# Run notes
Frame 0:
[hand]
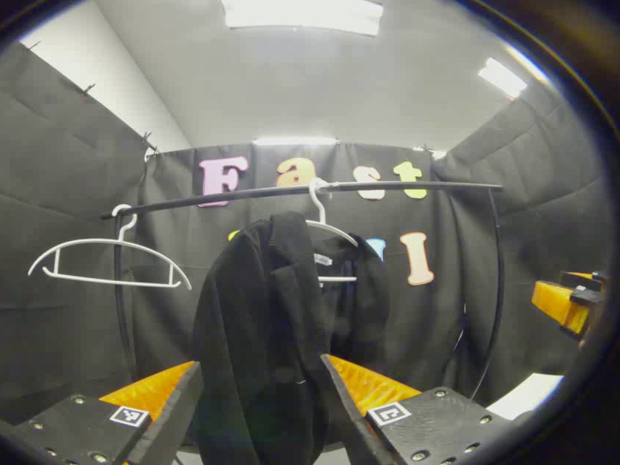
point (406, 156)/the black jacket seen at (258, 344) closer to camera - the black jacket seen at (258, 344)
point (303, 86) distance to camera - 203.2cm
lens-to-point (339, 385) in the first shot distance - 10.1cm
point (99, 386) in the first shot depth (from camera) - 47.5cm
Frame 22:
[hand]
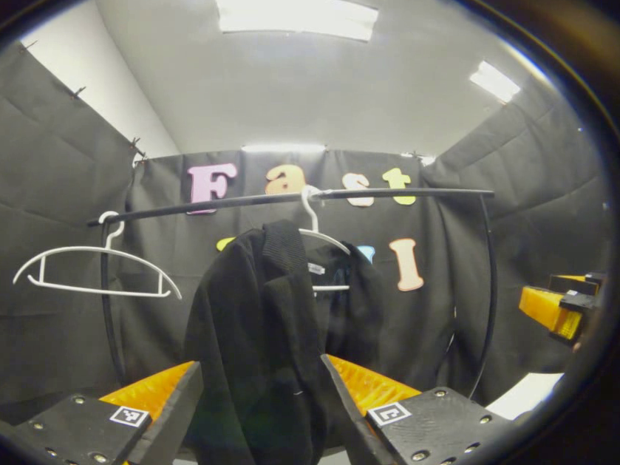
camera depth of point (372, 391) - 9.4cm
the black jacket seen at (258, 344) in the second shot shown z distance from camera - 25.3cm
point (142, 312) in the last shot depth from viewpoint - 84.1cm
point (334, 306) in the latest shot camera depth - 44.4cm
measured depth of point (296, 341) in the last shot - 27.1cm
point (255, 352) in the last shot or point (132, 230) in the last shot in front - point (255, 352) in the last shot
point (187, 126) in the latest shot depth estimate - 230.1cm
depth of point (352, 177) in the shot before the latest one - 126.0cm
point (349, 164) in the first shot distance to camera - 130.3cm
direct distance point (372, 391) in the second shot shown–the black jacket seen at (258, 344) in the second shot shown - 19.6cm
